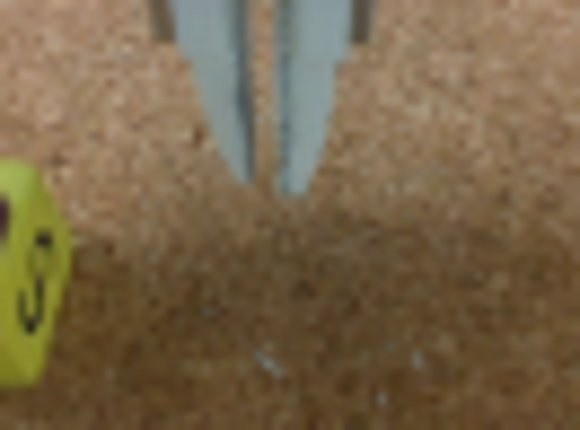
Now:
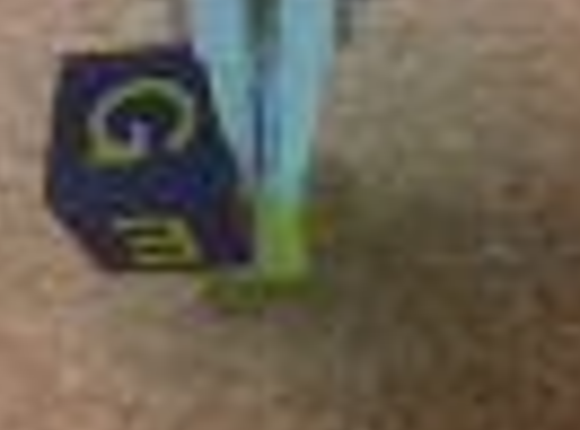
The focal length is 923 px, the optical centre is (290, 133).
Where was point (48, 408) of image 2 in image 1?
out of view
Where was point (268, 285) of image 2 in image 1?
[24, 389]
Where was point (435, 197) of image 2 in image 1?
[235, 297]
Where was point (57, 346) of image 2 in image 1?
out of view
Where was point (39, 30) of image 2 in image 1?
out of view
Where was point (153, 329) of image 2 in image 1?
out of view
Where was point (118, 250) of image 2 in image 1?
out of view
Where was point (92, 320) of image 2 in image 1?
out of view
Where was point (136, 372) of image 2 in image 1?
out of view
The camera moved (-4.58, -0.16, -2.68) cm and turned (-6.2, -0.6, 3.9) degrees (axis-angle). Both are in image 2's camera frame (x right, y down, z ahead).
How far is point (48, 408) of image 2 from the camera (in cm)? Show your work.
Match in image 1: out of view, so can't triangulate
Depth ~ 22.0 cm
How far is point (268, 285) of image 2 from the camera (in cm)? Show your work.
Match in image 1: (24, 389)
Lens distortion: small
Without the rotation = (24, 389) rotated by (6.2, 0.6, -3.9) degrees = (55, 300)
Disparity in x = 55 - 268 = -213 px
Pixels from centre = 55 - 290 = -235 px
Depth = (focal length * move right - pixels from centre * move ahead) / disparity = (923 * (-4.58) - (-235) * (-2.68)) / (-213) = (-4227.34 - 629.8) / (-213) = -4857.14 / (-213) = 22.8 cm
